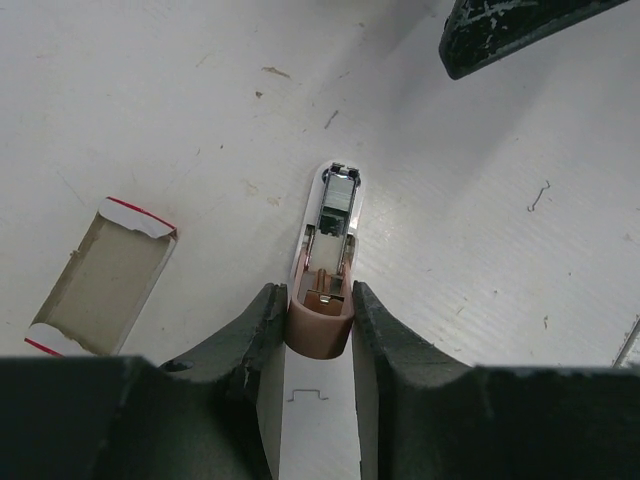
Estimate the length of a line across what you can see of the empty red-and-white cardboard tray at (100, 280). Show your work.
Real span ≈ 4.1 cm
Edge pixels: (67, 264), (142, 308)
Span in pixels = √((142 − 67)² + (308 − 264)²) = 87 px
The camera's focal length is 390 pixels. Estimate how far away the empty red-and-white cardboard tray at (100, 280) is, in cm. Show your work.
Distance = focal length × real span ÷ span in pixels = 390 × 4.1 ÷ 87 = 18.4 cm
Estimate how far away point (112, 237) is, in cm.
18.7
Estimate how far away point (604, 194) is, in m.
0.213
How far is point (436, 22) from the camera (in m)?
0.224
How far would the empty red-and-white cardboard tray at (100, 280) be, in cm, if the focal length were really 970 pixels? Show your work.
Distance = focal length × real span ÷ span in pixels = 970 × 4.1 ÷ 87 = 45.7 cm
